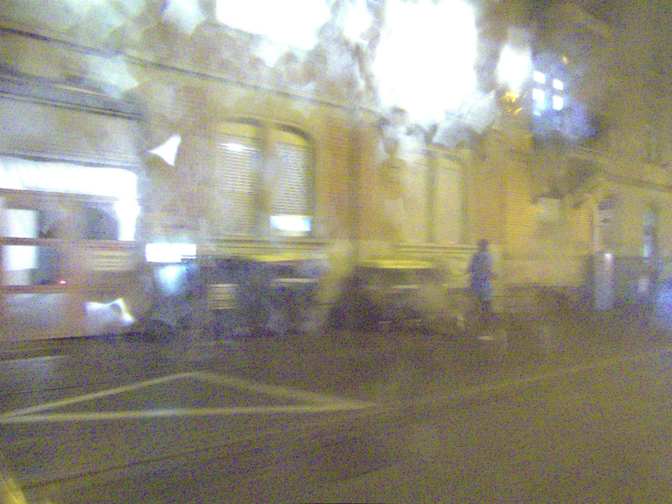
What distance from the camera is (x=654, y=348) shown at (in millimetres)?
6695

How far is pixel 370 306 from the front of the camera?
8.06m

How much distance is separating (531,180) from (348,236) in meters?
5.97

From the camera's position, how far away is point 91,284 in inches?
262

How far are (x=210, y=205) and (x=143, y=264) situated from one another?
4.79ft

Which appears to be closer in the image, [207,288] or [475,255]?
[207,288]

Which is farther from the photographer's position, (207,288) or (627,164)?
(627,164)

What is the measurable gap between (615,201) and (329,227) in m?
9.25

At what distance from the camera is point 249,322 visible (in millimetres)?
6919

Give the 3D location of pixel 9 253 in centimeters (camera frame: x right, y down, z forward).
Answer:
(-478, 2, 619)

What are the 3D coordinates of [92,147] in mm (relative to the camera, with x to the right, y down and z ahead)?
(-3865, -1593, 6679)

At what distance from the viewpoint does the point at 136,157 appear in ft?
22.9

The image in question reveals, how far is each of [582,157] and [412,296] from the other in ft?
22.5

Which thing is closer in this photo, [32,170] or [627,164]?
[32,170]

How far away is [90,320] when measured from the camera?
663 centimetres

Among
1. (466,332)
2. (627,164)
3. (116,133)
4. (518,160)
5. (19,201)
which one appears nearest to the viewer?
(19,201)

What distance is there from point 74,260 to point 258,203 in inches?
123

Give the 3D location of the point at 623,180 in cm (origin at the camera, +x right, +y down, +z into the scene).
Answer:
(847, -202, 1197)

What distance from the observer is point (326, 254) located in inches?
333

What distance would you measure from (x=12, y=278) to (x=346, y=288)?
5487mm

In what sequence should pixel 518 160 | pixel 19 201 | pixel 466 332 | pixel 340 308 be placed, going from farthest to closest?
pixel 518 160
pixel 340 308
pixel 466 332
pixel 19 201

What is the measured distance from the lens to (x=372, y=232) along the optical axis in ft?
29.0

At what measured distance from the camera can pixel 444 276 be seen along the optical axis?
9799 mm
